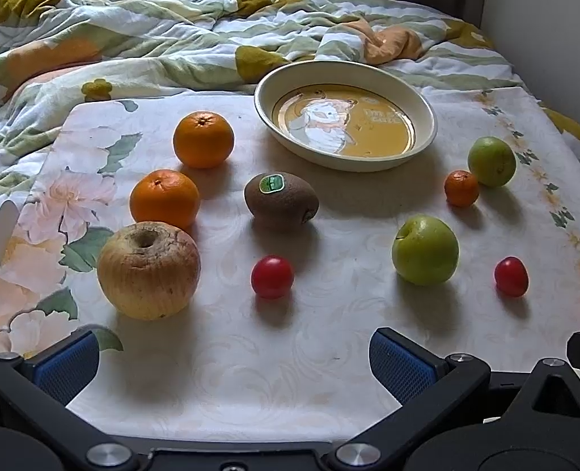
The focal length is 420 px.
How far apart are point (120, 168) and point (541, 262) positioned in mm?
430

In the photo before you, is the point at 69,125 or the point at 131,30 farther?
the point at 131,30

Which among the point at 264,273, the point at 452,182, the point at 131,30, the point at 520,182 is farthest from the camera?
the point at 131,30

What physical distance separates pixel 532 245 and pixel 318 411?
0.271 meters

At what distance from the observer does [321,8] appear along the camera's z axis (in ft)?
3.665

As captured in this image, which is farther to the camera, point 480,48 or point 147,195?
point 480,48

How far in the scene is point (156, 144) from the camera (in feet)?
1.390

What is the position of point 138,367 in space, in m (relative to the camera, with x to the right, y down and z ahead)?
(-0.104, 0.093, 0.270)

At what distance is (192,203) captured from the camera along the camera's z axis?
33.7cm

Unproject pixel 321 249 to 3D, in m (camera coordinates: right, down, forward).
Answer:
(0.026, 0.012, 0.350)

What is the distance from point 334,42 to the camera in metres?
0.891

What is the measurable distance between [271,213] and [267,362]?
0.383ft

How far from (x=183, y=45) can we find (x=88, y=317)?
31.47 inches

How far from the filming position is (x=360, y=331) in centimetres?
30.5

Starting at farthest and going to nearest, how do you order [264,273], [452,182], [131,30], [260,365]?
[131,30] → [452,182] → [264,273] → [260,365]

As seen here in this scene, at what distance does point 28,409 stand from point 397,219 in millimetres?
351

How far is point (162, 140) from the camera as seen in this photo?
1.404ft

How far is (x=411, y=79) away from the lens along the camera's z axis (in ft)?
3.064

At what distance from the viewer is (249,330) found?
0.298 m

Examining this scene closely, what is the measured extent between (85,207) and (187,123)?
0.125 meters

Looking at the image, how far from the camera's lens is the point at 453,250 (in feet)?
1.025

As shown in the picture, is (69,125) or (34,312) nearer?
(34,312)

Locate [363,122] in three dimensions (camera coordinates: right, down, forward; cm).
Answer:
(8.5, -12.6, 46.2)
